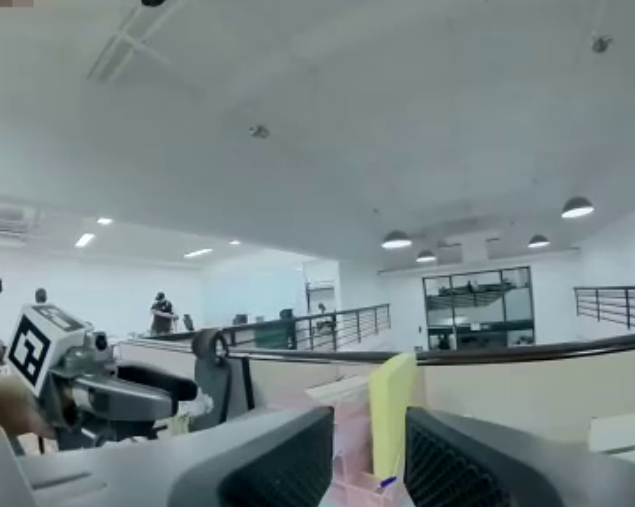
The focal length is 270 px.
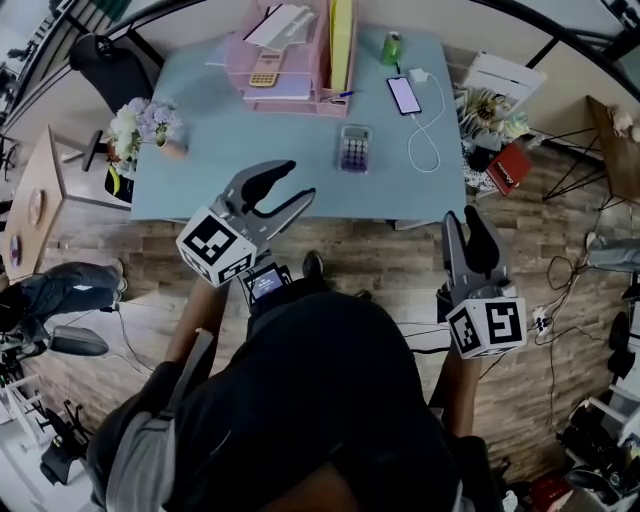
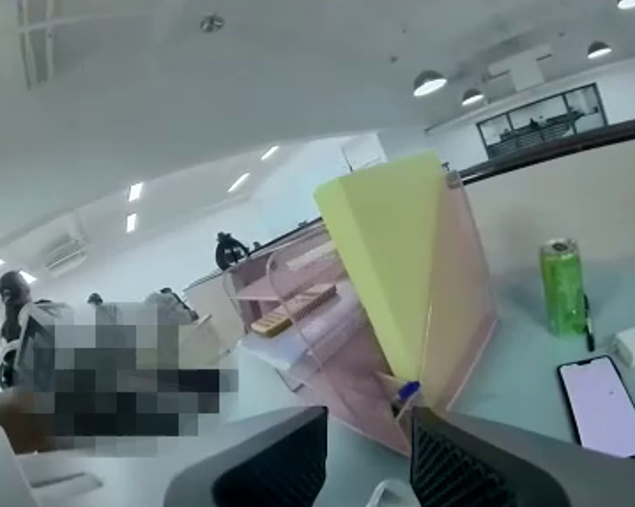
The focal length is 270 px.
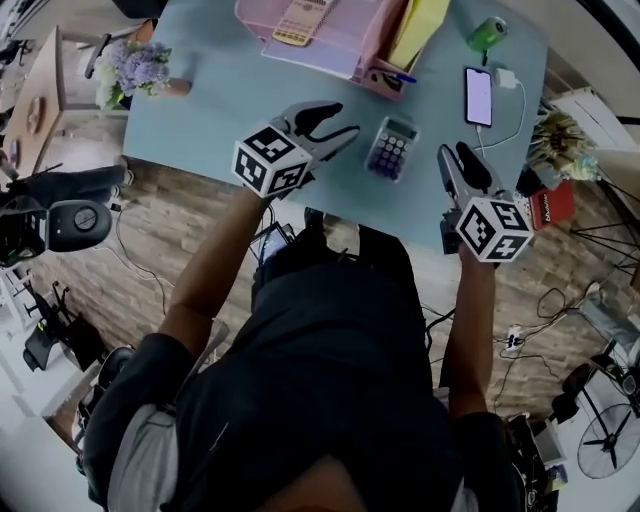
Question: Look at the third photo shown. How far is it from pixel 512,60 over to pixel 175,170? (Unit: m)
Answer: Between pixel 512,60 and pixel 175,170, the distance is 6.38 m.

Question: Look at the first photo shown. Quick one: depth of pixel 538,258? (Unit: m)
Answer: The camera's distance to pixel 538,258 comes out to 5.75 m.

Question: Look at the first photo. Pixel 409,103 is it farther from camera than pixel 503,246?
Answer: No.

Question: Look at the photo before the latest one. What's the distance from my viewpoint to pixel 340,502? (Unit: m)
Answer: In camera coordinates, pixel 340,502 has a depth of 0.25 m.

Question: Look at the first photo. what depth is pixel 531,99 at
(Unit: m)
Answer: The camera depth at pixel 531,99 is 2.52 m.

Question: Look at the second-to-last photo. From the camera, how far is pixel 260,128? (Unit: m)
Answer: From where the picture was taken, pixel 260,128 is about 3.43 m away.

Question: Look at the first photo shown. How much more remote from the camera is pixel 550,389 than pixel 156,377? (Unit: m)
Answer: The depth of pixel 550,389 exceeds that of pixel 156,377 by 0.32 m.

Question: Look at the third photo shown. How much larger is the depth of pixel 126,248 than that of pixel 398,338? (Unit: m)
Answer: Relative to pixel 398,338, pixel 126,248 is further back by 5.98 m.

